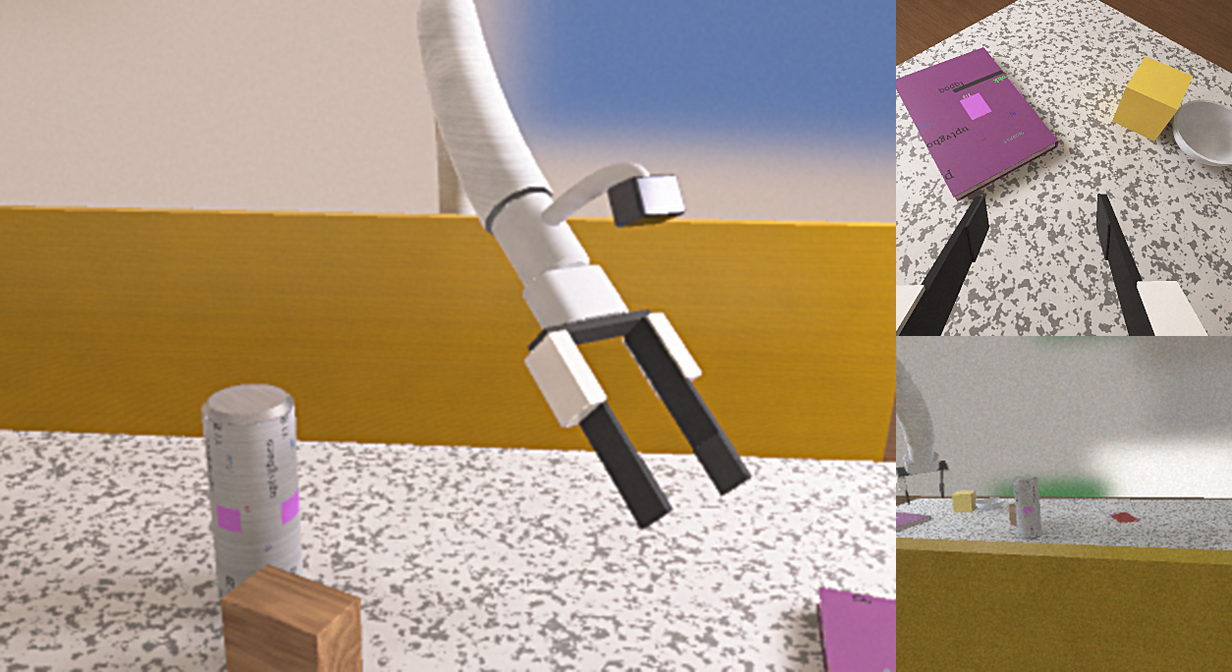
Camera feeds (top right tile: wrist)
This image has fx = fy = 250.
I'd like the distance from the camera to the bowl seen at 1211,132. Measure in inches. Approx. 11.9 inches
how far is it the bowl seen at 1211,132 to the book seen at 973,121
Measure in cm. Approx. 28.1 centimeters
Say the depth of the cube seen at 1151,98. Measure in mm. Approx. 251 millimeters
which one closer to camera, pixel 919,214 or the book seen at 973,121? Pixel 919,214
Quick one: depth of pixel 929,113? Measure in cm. Approx. 27.1 centimeters
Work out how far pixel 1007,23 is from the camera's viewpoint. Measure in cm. Approx. 37.6 centimeters
